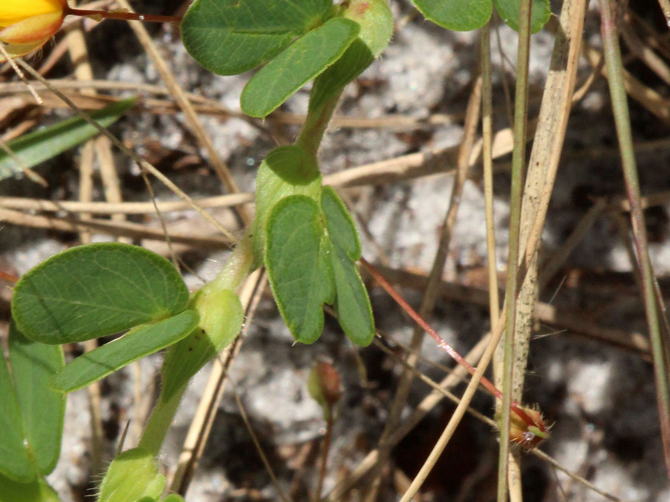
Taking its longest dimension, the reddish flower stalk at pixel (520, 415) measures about 2.5 centimeters.
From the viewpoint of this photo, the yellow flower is 13.4 centimeters away.
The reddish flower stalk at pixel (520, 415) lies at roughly 14.2 centimeters from the camera.
